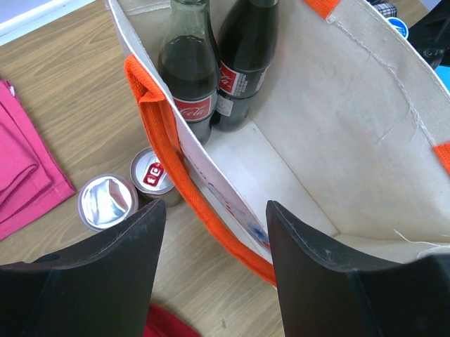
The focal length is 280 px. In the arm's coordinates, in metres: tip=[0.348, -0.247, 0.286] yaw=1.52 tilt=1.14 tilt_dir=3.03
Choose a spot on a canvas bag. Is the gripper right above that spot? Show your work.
Canvas bag: at (342, 140)
Spot straight below the gripper: (199, 231)
Error right in the picture ~ 0.156 m
Error up in the picture ~ 0.095 m
Picture right, in the arm's axes = (cos(yaw), sin(yaw)) = (cos(1.52), sin(1.52)) = (0.051, 0.999)
Picture up, in the arm's axes = (-sin(yaw), cos(yaw)) = (-0.999, 0.051)
Move = error right * picture right + error up * picture up = 0.156 * (0.051, 0.999) + 0.095 * (-0.999, 0.051) = (-0.087, 0.161) m
Goal = tip + move = (0.348, -0.247) + (-0.087, 0.161) = (0.261, -0.086) m
Distance to move = sqrt((-0.087)**2 + 0.161**2) = 0.183 m
Lined up (within 0.02 m)? 0.183 >= 0.02, so no
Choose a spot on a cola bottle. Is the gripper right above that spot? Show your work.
Cola bottle: at (188, 68)
Spot straight below the gripper: (199, 231)
Error right in the picture ~ -0.019 m
Error up in the picture ~ 0.122 m
Picture right, in the arm's axes = (cos(yaw), sin(yaw)) = (cos(1.52), sin(1.52)) = (0.051, 0.999)
Picture up, in the arm's axes = (-sin(yaw), cos(yaw)) = (-0.999, 0.051)
Move = error right * picture right + error up * picture up = -0.019 * (0.051, 0.999) + 0.122 * (-0.999, 0.051) = (-0.123, -0.013) m
Goal = tip + move = (0.348, -0.247) + (-0.123, -0.013) = (0.225, -0.260) m
Distance to move = sqrt((-0.123)**2 + (-0.013)**2) = 0.124 m
Lined up (within 0.02 m)? 0.124 >= 0.02, so no
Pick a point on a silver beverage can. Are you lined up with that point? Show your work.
Silver beverage can: at (108, 198)
Spot straight below the gripper: (199, 231)
Error right in the picture ~ -0.089 m
Error up in the picture ~ 0.021 m
Picture right, in the arm's axes = (cos(yaw), sin(yaw)) = (cos(1.52), sin(1.52)) = (0.051, 0.999)
Picture up, in the arm's axes = (-sin(yaw), cos(yaw)) = (-0.999, 0.051)
Move = error right * picture right + error up * picture up = -0.089 * (0.051, 0.999) + 0.021 * (-0.999, 0.051) = (-0.026, -0.088) m
Goal = tip + move = (0.348, -0.247) + (-0.026, -0.088) = (0.322, -0.335) m
Distance to move = sqrt((-0.026)**2 + (-0.088)**2) = 0.092 m
Lined up (within 0.02 m)? 0.092 >= 0.02, so no
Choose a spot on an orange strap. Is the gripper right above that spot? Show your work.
Orange strap: at (158, 119)
Spot straight below the gripper: (199, 231)
Error right in the picture ~ -0.040 m
Error up in the picture ~ 0.075 m
Picture right, in the arm's axes = (cos(yaw), sin(yaw)) = (cos(1.52), sin(1.52)) = (0.051, 0.999)
Picture up, in the arm's axes = (-sin(yaw), cos(yaw)) = (-0.999, 0.051)
Move = error right * picture right + error up * picture up = -0.040 * (0.051, 0.999) + 0.075 * (-0.999, 0.051) = (-0.077, -0.036) m
Goal = tip + move = (0.348, -0.247) + (-0.077, -0.036) = (0.271, -0.283) m
Distance to move = sqrt((-0.077)**2 + (-0.036)**2) = 0.085 m
Lined up (within 0.02 m)? 0.085 >= 0.02, so no
